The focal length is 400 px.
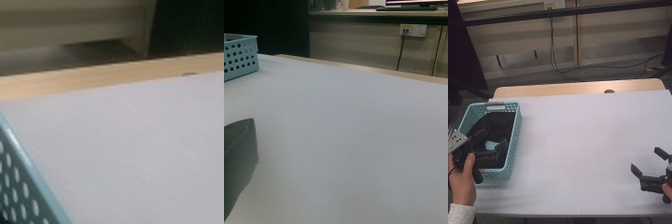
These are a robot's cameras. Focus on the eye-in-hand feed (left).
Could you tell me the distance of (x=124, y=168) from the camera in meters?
0.362

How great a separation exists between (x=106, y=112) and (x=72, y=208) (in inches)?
6.29

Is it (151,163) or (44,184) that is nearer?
(44,184)

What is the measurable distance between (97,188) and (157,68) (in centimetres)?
33.7

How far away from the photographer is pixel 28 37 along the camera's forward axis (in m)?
1.640

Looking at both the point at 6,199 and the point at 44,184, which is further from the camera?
the point at 6,199

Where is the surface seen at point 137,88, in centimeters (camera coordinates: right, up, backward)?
(3.3, 3.1, -51.2)

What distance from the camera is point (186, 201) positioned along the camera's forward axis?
0.337 metres

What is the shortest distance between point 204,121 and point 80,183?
0.191 metres

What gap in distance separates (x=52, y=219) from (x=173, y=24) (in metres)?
1.539

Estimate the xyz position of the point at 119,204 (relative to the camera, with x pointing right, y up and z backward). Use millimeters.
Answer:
(6, -75, -320)

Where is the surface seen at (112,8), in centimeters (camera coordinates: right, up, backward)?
(-0.1, 47.7, -181.5)

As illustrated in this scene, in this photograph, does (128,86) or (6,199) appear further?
(128,86)

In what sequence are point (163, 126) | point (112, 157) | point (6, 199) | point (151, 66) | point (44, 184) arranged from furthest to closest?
point (151, 66), point (163, 126), point (112, 157), point (6, 199), point (44, 184)

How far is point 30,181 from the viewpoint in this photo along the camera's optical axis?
0.213m

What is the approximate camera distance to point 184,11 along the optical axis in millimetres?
1597

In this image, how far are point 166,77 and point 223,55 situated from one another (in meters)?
0.186

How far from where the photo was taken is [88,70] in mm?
590

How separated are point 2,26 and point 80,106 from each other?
1.214 metres

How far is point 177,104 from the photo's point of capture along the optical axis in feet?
1.602

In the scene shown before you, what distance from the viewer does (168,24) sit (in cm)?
165.8

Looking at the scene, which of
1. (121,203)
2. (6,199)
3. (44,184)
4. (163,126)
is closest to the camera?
(44,184)

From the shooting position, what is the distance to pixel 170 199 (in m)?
0.335
